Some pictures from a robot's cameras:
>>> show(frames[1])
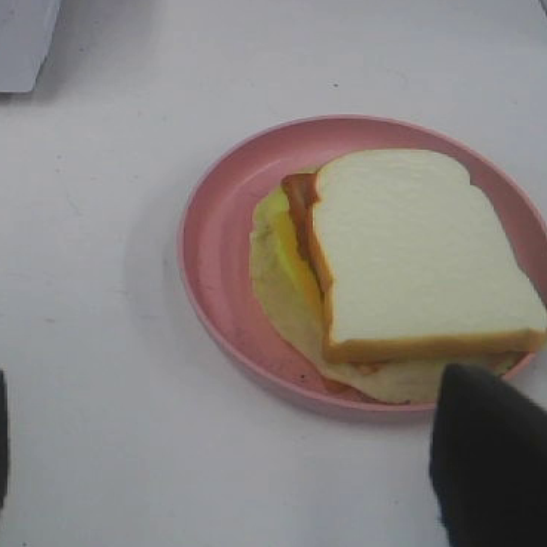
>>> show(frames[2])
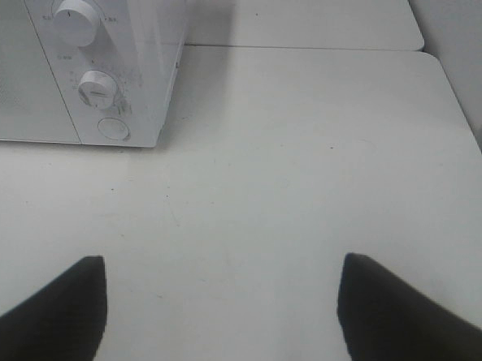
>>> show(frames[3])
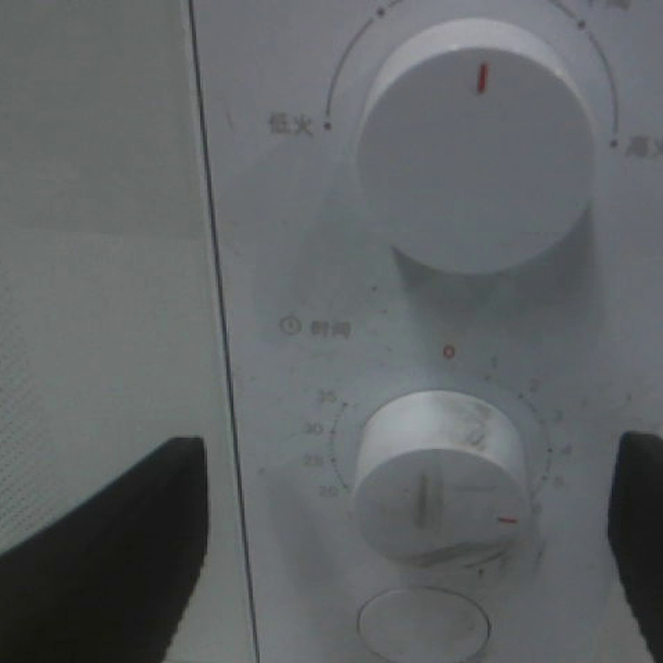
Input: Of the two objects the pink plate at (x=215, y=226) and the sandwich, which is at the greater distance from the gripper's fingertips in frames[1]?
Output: the pink plate
